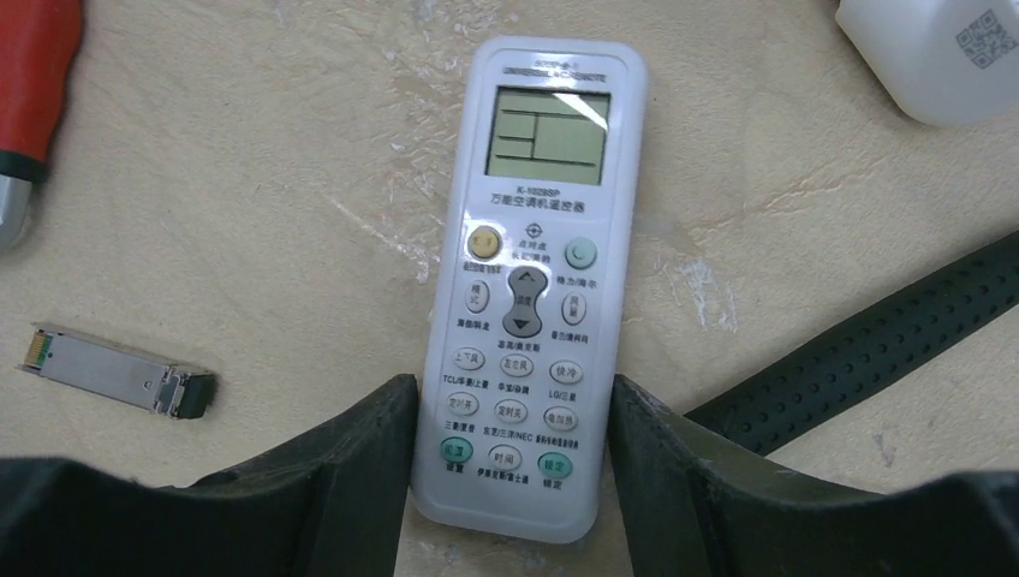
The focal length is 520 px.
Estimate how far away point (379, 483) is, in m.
0.102
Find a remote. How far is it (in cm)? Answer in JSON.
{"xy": [529, 289], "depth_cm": 12.7}
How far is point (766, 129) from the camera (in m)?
0.158
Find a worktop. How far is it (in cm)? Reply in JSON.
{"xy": [264, 180], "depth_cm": 16.1}
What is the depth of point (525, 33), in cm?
16.2
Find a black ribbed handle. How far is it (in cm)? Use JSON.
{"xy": [865, 349], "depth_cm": 13.7}
